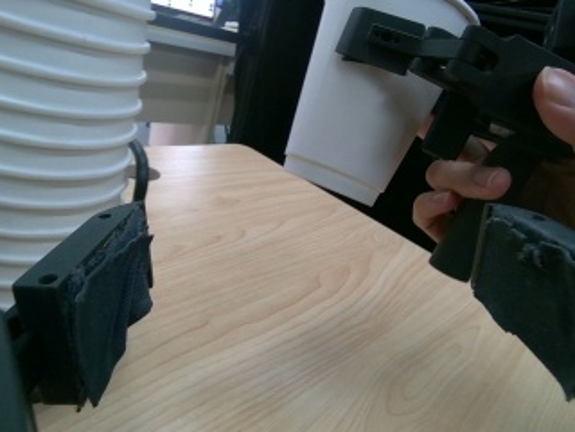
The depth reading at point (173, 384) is 233 millimeters.
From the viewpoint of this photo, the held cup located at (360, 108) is 205 millimeters away.
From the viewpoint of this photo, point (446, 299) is 421 millimeters away.
